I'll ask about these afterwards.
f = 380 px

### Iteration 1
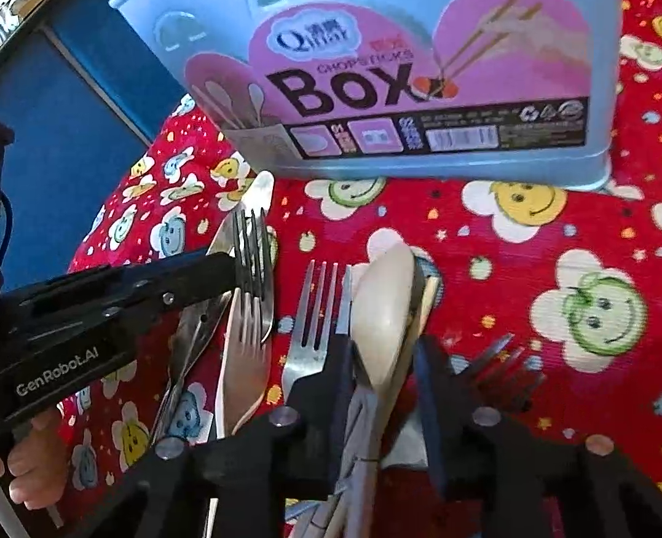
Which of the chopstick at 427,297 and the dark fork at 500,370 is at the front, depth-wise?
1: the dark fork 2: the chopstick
1

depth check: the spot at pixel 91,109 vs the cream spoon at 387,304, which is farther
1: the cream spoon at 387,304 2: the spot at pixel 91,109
2

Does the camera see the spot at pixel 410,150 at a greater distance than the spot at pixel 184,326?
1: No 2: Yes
1


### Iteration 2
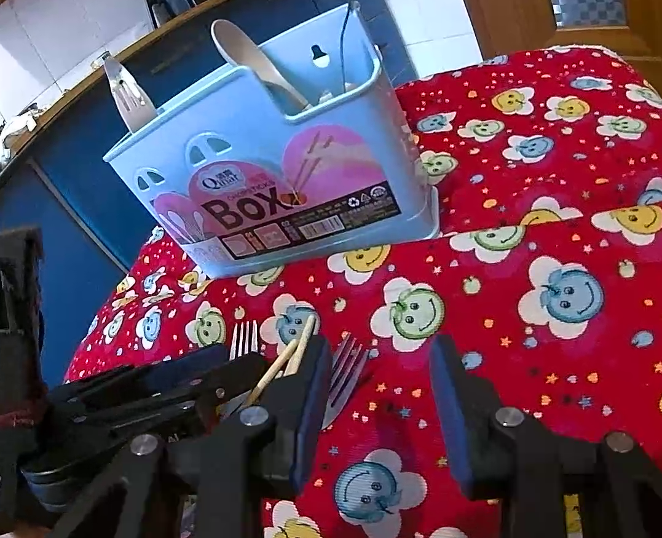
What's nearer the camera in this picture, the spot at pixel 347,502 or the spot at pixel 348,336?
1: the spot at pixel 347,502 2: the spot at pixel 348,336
1

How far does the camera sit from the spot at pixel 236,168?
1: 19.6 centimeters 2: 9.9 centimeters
1


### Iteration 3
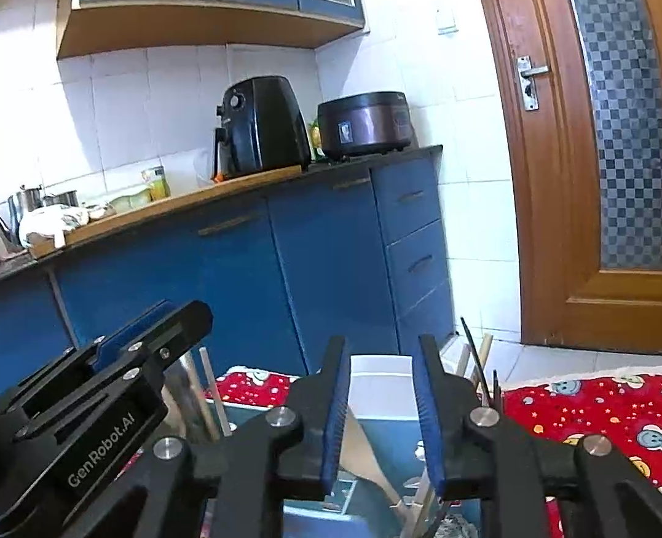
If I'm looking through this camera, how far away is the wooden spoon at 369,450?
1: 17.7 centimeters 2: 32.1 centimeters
1

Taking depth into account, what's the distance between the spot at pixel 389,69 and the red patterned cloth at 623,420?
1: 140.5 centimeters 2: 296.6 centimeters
1

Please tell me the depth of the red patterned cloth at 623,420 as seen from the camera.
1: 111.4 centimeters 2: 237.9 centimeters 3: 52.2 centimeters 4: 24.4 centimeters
4

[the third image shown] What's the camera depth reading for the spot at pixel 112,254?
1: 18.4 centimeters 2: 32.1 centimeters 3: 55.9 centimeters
3


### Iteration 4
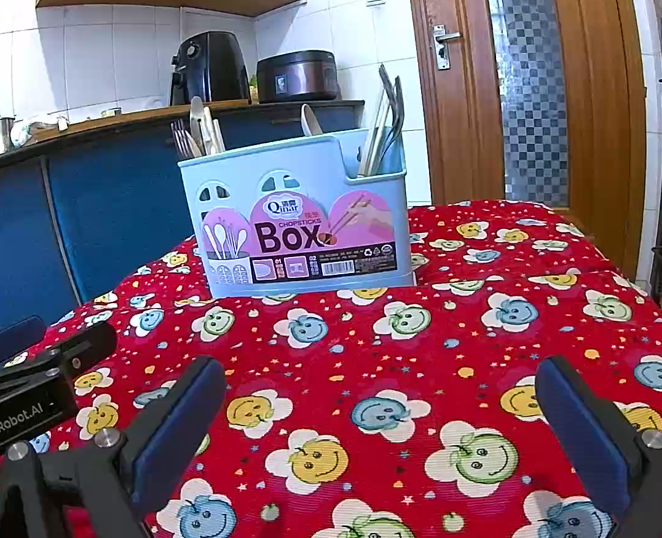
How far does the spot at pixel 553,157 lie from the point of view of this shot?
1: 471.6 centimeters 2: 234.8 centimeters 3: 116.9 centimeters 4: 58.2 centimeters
3

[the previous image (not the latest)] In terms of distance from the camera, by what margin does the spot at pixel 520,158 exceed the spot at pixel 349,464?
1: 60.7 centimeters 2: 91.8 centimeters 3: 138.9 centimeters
2

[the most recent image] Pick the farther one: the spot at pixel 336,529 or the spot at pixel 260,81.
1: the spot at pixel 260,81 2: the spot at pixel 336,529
1

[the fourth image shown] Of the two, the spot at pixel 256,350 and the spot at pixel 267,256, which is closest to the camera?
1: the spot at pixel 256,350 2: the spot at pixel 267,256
1

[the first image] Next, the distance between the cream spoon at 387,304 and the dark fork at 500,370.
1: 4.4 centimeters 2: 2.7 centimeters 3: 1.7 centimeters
1

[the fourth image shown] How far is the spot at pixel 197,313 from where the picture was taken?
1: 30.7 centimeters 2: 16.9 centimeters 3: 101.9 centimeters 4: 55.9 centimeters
1

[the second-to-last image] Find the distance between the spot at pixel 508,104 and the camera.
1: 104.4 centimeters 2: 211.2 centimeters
1

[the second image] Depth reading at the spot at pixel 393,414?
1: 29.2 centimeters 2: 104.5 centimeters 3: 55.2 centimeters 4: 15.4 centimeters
4

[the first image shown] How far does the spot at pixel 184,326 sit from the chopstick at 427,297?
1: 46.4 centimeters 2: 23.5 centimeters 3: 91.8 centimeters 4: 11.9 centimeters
4

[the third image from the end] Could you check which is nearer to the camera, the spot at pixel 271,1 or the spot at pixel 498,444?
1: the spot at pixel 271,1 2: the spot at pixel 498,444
2

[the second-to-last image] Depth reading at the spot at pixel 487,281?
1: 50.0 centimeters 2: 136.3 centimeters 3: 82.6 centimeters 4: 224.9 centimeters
2

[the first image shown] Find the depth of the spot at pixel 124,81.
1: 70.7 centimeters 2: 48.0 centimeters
2

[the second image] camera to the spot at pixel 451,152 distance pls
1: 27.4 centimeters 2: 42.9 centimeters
1

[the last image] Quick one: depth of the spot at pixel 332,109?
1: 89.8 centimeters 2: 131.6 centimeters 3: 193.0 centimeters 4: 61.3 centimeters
2

